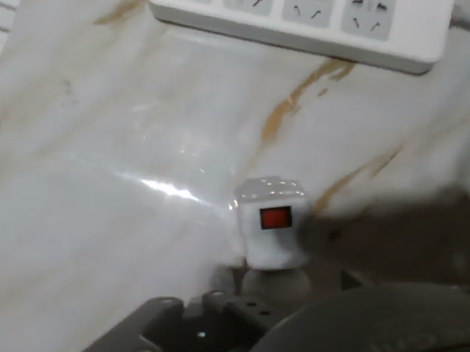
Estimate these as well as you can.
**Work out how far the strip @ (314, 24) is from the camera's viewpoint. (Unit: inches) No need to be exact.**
12 inches

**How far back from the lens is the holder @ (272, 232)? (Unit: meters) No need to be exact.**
0.27 meters

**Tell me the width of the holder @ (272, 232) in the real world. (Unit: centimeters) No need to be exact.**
4 centimeters

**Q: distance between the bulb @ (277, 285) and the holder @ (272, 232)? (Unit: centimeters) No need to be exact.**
4 centimeters

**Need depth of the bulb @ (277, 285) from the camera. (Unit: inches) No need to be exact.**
11 inches

